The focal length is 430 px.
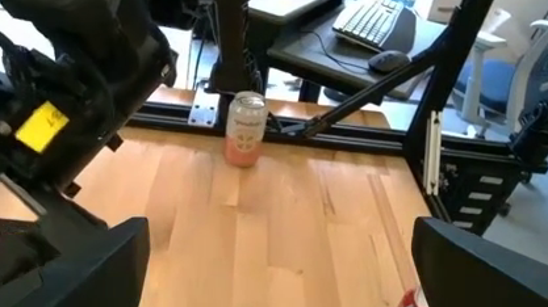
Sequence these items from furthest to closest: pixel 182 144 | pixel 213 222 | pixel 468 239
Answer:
pixel 182 144 → pixel 213 222 → pixel 468 239

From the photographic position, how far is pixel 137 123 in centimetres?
80.7

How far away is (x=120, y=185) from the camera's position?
668 millimetres

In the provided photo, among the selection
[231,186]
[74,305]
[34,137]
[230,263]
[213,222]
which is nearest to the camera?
[74,305]

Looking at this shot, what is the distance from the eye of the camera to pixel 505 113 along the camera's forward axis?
6.492 feet

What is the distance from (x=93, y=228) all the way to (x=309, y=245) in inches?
18.05

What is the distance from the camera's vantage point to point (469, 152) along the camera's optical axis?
2.935 feet

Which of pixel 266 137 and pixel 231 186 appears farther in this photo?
pixel 266 137

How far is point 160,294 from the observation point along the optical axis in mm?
523

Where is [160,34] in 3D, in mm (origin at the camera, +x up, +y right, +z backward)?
(69, -66, -242)

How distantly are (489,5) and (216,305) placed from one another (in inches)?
24.19

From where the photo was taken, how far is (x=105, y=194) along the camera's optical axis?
646 mm

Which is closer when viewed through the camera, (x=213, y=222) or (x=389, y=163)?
(x=213, y=222)

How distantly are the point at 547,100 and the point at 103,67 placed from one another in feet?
2.85

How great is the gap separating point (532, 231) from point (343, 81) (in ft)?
5.19

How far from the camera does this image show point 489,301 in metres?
0.08

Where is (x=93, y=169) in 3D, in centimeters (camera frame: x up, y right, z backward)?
(-2.7, -30.1, -68.6)

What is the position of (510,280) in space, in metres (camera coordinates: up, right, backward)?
(-0.022, 0.040, -0.075)

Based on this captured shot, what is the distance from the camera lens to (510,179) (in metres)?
0.91

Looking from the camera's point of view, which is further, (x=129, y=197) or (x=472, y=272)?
(x=129, y=197)

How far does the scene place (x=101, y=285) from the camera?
0.08 m

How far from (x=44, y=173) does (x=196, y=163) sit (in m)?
0.52

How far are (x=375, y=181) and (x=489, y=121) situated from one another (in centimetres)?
147.0
